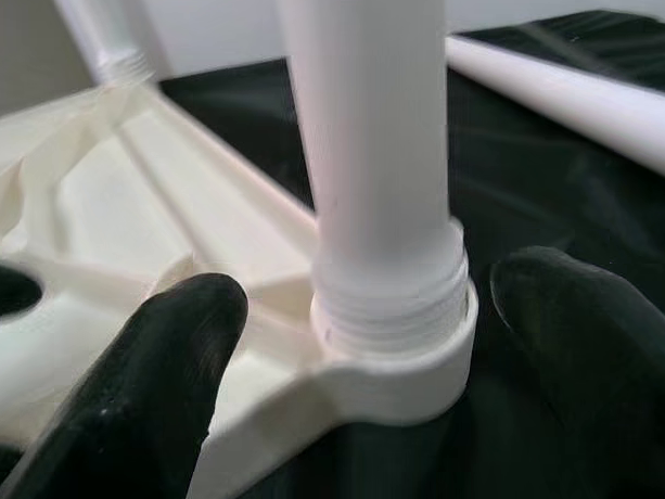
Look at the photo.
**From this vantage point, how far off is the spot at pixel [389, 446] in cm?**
15.1

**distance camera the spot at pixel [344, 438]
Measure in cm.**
15.3

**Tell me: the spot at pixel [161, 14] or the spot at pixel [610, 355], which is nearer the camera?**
spot at pixel [610, 355]

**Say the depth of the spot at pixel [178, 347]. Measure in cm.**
7.0

